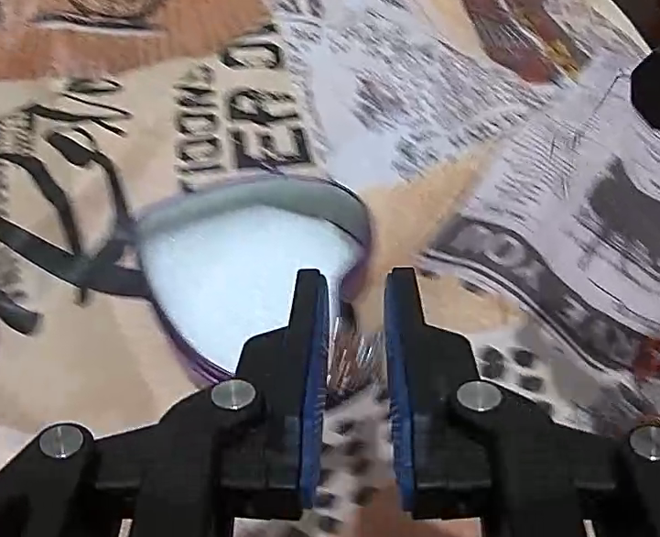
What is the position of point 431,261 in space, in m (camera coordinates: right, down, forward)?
(0.044, -0.002, 0.245)

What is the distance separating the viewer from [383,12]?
0.388 m

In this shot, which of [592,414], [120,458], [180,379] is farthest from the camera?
[180,379]

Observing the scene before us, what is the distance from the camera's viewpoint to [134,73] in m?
0.380

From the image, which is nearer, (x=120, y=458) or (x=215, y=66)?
(x=120, y=458)

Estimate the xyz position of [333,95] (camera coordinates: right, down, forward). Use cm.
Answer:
(0.2, -10.2, 32.3)

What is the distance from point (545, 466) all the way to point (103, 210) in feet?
0.779

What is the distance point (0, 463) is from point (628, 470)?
20.6 cm

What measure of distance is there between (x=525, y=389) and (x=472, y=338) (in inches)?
1.11

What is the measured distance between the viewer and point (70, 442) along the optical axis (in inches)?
2.91

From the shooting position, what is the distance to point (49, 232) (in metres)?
0.240

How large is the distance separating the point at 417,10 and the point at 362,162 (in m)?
0.196

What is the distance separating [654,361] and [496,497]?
0.176 metres

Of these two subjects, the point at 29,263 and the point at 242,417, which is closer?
the point at 242,417

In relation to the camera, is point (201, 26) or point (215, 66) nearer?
point (215, 66)

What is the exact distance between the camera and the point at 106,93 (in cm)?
35.1

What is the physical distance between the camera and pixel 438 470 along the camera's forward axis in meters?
0.075

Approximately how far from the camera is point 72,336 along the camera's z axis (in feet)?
0.742

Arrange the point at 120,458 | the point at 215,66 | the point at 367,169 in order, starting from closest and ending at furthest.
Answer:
the point at 120,458 < the point at 367,169 < the point at 215,66

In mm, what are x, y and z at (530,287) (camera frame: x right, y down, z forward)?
(81, 10, 222)

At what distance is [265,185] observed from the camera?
250 mm

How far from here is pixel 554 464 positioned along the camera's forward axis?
6.9 centimetres

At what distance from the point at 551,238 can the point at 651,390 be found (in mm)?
85
